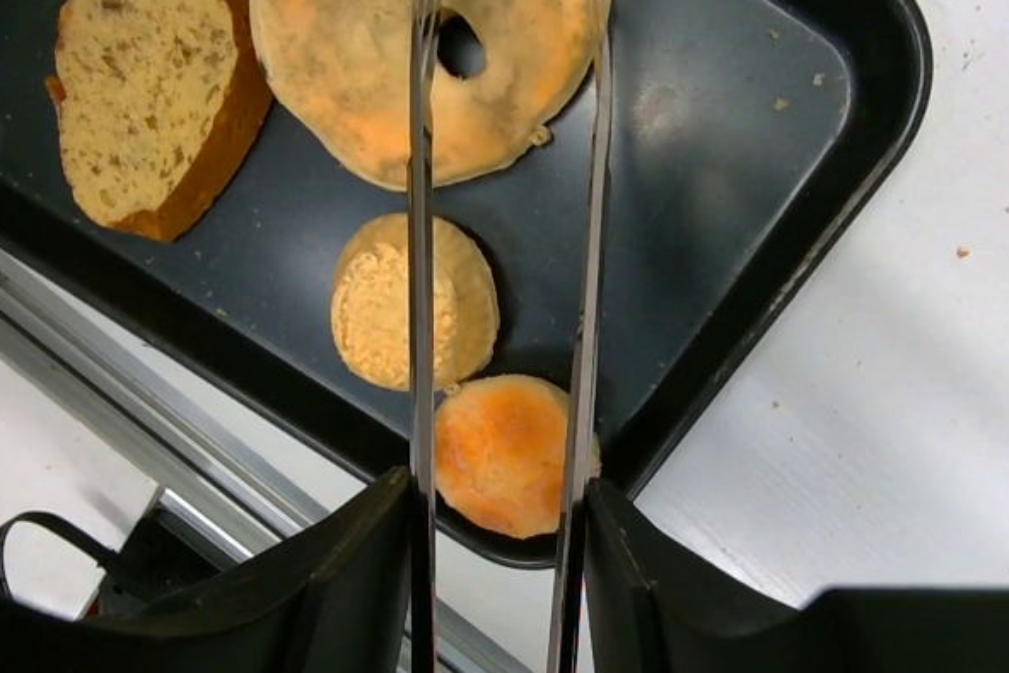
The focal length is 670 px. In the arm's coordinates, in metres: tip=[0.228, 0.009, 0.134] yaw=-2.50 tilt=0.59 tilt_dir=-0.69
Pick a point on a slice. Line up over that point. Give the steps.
Slice: at (157, 89)
Going straight down, the gripper lands at: (560, 355)
Error right in the picture ≈ -0.147 m
Error up in the picture ≈ 0.097 m
Picture right, in the arm's axes = (cos(yaw), sin(yaw)) = (cos(-2.50), sin(-2.50)) = (-0.801, -0.598)
Picture up, in the arm's axes = (-sin(yaw), cos(yaw)) = (0.598, -0.801)
Move = error right · picture right + error up · picture up = -0.147 · (-0.801, -0.598) + 0.097 · (0.598, -0.801) = (0.176, 0.010) m
Target = tip + move = (0.228, 0.009) + (0.176, 0.010) = (0.404, 0.019) m
Distance to move = √(0.176² + 0.010²) = 0.176 m
Lined up already (within 0.02 m)? 0.176 ≥ 0.02, so no
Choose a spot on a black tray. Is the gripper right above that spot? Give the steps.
Black tray: at (765, 113)
Going straight down, the gripper lands at: (560, 355)
Error right in the picture ≈ 0.069 m
Error up in the picture ≈ 0.089 m
Picture right, in the arm's axes = (cos(yaw), sin(yaw)) = (cos(-2.50), sin(-2.50)) = (-0.801, -0.598)
Picture up, in the arm's axes = (-sin(yaw), cos(yaw)) = (0.598, -0.801)
Move = error right · picture right + error up · picture up = 0.069 · (-0.801, -0.598) + 0.089 · (0.598, -0.801) = (-0.002, -0.113) m
Target = tip + move = (0.228, 0.009) + (-0.002, -0.113) = (0.226, -0.104) m
Distance to move = √((-0.002)² + (-0.113)²) = 0.113 m
Lined up (within 0.02 m)? 0.113 ≥ 0.02, so no
